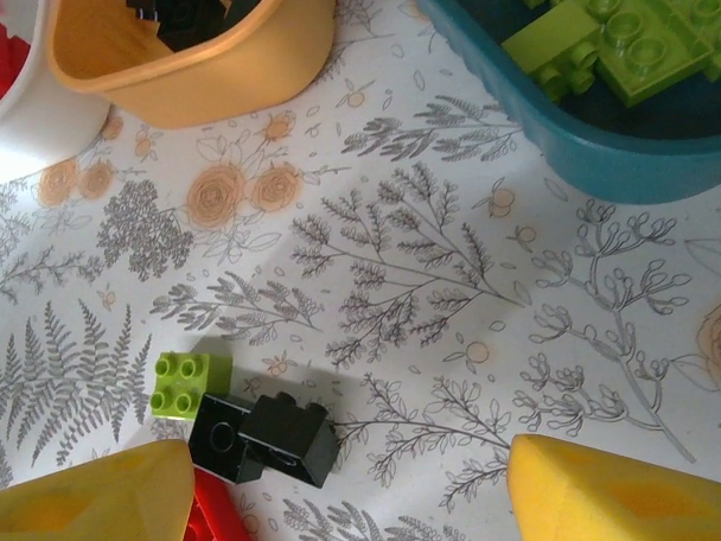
<question>Looking at the image, is the dark teal plastic tray at (648, 153) situated on the gripper's left or right?</question>
<answer>right</answer>
<question>what in-plane offset gets the end effector aligned with the orange container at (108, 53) in the wrist cam view
Measure in cm. No need to be exact. Spell it out.</question>
<answer>left fifteen centimetres / up eight centimetres</answer>
<question>To center the white plastic tray at (42, 123) on the gripper's axis, what sideways and vertical motion is required in cm? No need to be exact. Spell it out.</question>
<answer>left nineteen centimetres / up four centimetres</answer>
<question>Along the approach axis only, how far from the fingertips to the dark teal plastic tray at (648, 153) in cm? No need to be exact. Spell it out.</question>
<answer>six centimetres</answer>
